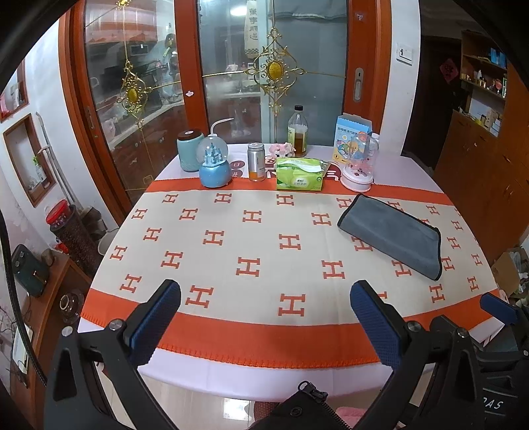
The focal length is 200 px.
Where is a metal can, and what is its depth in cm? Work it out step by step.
Position in the image: (256, 162)
Endpoints: (255, 142), (257, 181)
Apparent size = sqrt((257 - 255)^2 + (181 - 142)^2) = 39 px
Real size: about 11.8 cm
Distance = focal length * real size / apparent size = 200 * 11.8 / 39 = 60.5 cm
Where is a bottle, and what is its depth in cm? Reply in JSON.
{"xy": [298, 132], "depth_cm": 67.4}
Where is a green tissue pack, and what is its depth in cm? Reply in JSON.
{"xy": [299, 174], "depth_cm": 54.7}
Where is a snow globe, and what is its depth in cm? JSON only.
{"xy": [214, 165], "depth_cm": 56.4}
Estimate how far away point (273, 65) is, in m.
0.63
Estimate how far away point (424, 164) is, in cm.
229.2
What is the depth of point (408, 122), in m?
0.70
